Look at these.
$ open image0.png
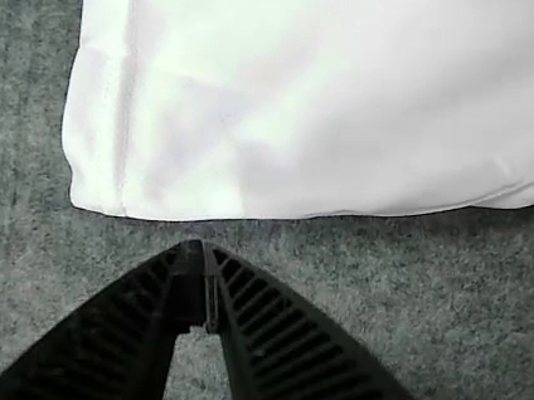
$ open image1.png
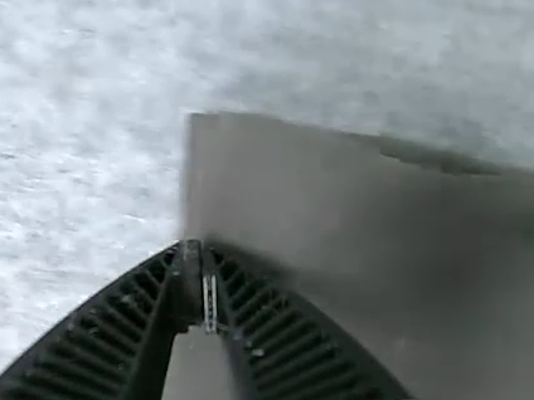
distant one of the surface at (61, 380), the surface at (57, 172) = surface at (57, 172)
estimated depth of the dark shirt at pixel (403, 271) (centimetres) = 15.3
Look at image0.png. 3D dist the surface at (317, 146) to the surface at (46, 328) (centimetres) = 11.4
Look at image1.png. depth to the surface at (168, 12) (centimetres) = 13.0
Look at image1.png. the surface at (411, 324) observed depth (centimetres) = 15.8
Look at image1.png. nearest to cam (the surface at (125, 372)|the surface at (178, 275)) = surface at (125, 372)
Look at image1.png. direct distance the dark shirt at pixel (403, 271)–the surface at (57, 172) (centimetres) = 9.4
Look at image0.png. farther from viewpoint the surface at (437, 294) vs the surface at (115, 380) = surface at (437, 294)
